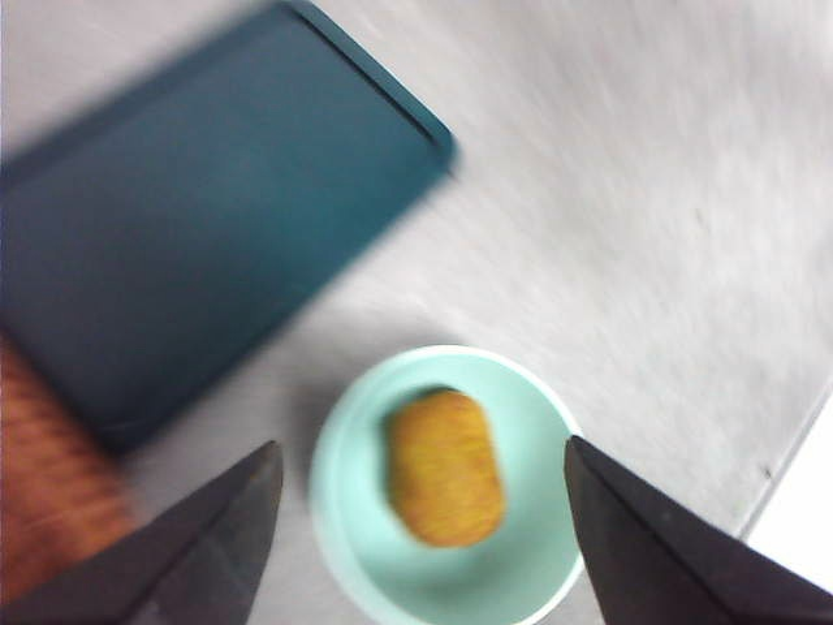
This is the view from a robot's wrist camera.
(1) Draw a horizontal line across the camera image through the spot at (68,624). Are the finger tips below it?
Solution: no
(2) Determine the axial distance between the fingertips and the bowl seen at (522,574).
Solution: 10.8cm
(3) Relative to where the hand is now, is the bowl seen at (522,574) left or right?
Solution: right
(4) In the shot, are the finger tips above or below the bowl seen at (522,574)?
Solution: above
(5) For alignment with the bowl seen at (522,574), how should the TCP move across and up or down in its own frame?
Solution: right: 4.3cm and down: 13.6cm
